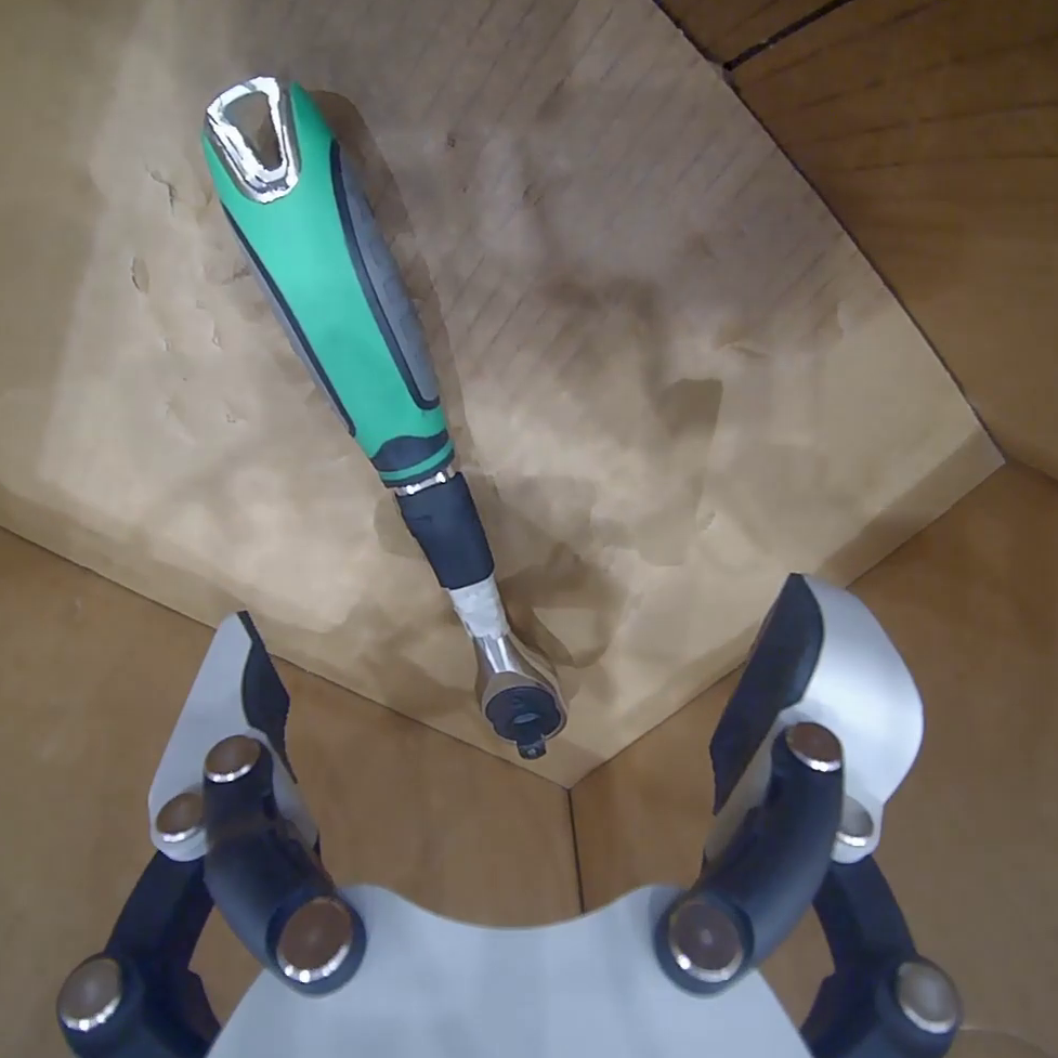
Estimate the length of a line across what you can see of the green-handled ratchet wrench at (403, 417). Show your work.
Actual span ≈ 20.2 cm
Edges: (235, 86), (561, 726)
Span in pixels = sqrt((561 - 235)^2 + (726 - 86)^2) = 718 px
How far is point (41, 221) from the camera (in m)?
0.121
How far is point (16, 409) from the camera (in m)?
0.146
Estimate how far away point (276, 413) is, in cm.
15.6
